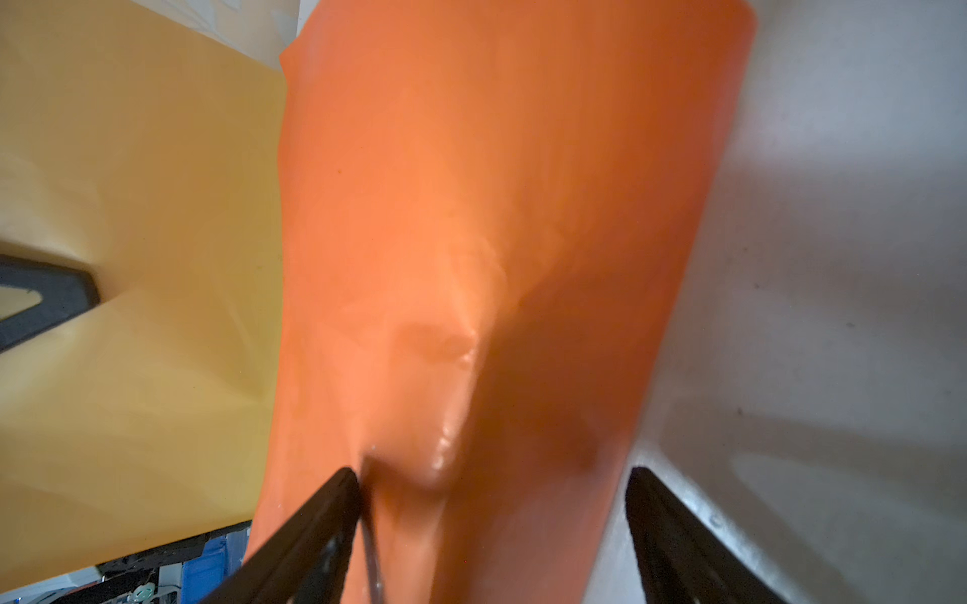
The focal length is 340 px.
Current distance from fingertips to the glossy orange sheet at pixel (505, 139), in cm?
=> 8.4
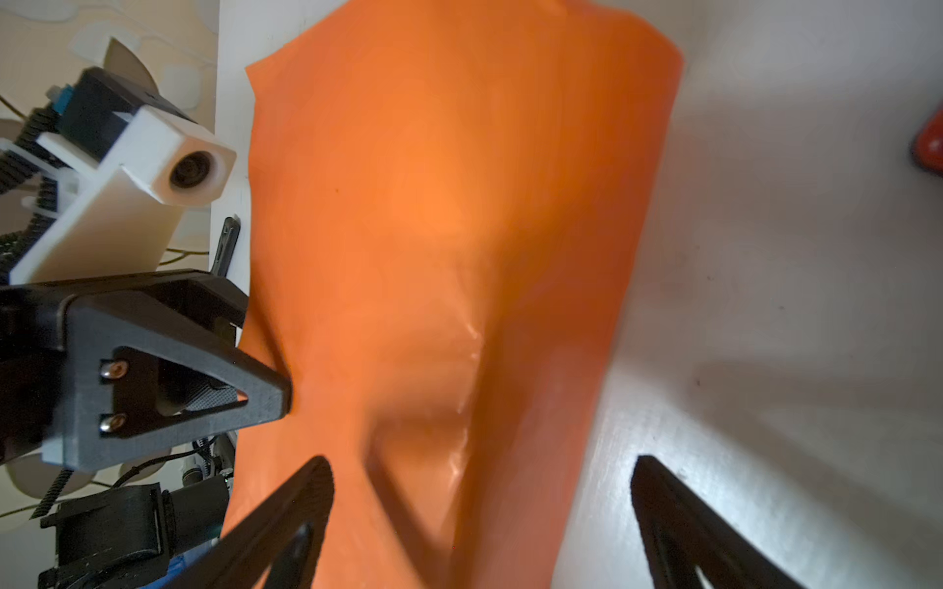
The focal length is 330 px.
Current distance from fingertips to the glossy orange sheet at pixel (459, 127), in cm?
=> 8.5
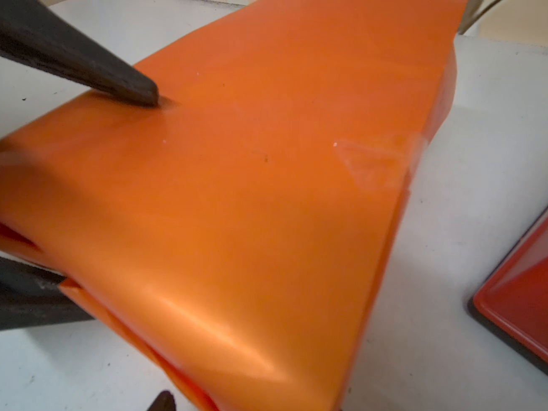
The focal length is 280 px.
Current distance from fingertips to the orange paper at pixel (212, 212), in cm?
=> 6.1
